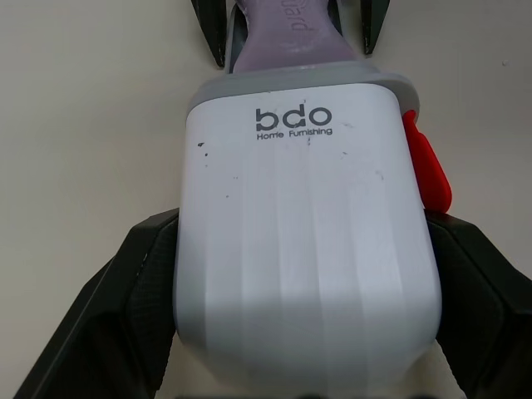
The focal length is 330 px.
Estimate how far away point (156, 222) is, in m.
0.080
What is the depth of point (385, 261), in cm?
6.7
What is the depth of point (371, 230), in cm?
7.0
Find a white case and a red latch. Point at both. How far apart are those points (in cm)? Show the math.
White case: pixel (307, 283), depth ≈ 6.6 cm
Red latch: pixel (435, 189), depth ≈ 9.0 cm
Difference across the image ≈ 4.4 cm
Depth difference = 9.0 - 6.6 = 2.4 cm
Total distance = sqrt(difference across the image^2 + depth difference^2) = sqrt(4.4^2 + 2.4^2) = 5.0 cm
